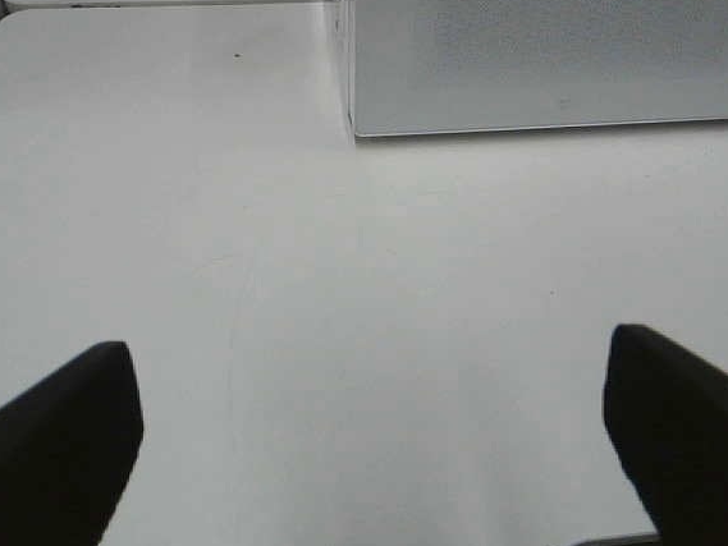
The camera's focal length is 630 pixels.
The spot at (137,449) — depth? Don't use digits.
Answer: twelve centimetres
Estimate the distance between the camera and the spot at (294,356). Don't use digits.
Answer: forty-two centimetres
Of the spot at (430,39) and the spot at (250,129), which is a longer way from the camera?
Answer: the spot at (250,129)
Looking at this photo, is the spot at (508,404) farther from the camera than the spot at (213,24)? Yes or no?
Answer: no
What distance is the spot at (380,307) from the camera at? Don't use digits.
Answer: forty-five centimetres
